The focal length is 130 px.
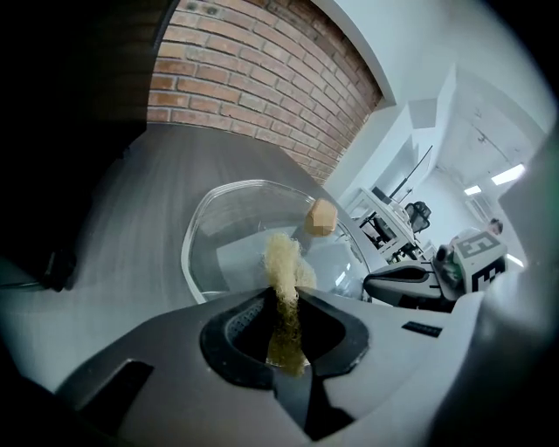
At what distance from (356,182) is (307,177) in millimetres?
718

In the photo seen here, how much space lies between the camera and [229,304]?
66mm

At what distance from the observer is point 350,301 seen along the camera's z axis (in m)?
0.064

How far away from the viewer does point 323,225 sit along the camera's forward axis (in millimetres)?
157

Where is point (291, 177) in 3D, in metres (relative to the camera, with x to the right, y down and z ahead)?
(0.031, -0.136, 0.388)

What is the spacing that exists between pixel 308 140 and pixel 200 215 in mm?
768

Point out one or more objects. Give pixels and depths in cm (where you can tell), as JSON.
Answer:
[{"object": "glass lid", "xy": [227, 231]}, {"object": "scrubber", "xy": [281, 265], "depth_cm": 8.5}]

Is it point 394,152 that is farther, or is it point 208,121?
point 394,152

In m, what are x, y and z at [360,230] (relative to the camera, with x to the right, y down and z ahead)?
(0.235, 0.025, 0.357)

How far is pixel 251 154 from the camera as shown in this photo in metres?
0.390

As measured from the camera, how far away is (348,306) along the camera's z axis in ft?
0.197

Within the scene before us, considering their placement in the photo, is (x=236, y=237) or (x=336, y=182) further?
(x=336, y=182)

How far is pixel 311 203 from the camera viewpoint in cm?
32.0

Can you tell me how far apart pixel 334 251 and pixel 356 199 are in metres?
1.054

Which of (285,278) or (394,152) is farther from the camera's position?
(394,152)

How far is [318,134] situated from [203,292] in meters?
0.888

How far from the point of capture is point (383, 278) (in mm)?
147

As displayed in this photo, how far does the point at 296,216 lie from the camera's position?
257mm
